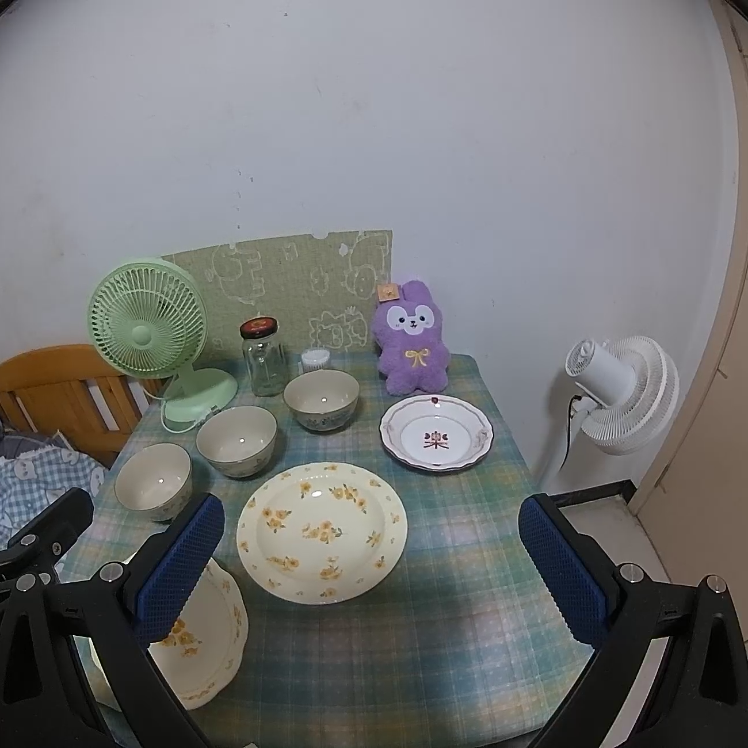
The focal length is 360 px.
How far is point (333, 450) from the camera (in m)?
0.553
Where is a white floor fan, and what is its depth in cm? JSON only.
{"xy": [624, 392], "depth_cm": 62.9}
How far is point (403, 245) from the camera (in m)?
0.657
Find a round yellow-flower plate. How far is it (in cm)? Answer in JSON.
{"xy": [321, 531], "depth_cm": 42.0}
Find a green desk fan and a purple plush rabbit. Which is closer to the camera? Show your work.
Green desk fan: pixel (149, 328), depth ≈ 46.2 cm
Purple plush rabbit: pixel (412, 340), depth ≈ 64.0 cm
Compare the depths: 46.2 < 64.0
Closer: green desk fan
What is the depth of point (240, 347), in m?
0.764
